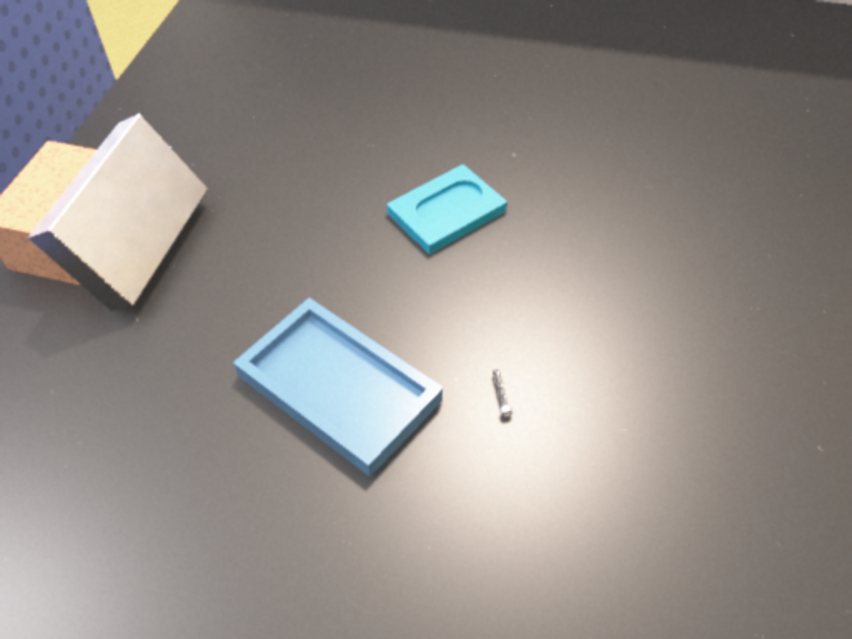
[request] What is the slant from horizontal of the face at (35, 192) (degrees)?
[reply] 0 degrees
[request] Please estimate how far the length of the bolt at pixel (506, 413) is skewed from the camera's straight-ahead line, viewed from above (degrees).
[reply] 8 degrees
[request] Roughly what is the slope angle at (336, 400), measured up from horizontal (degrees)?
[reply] 0 degrees
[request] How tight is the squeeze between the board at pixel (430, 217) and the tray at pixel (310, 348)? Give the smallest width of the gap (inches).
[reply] 3.6 in
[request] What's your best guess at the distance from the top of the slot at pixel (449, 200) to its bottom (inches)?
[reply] 0.2 in
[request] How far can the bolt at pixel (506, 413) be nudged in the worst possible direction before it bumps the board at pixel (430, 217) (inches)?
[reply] 4.4 in
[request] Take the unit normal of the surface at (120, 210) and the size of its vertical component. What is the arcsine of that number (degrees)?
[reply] 31 degrees
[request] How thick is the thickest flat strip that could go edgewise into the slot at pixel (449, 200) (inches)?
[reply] 1.0 in
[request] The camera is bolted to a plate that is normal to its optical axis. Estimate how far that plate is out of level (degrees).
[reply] 38 degrees
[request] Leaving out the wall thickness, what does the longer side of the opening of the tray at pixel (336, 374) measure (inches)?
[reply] 4.0 in
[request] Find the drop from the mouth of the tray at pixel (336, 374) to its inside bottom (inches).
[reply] 0.3 in
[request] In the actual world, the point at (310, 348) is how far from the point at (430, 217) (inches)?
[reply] 5.7 in
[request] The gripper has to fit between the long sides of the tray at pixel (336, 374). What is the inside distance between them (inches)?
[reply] 2.1 in
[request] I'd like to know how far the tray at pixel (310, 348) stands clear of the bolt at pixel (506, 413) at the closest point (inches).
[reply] 1.3 in
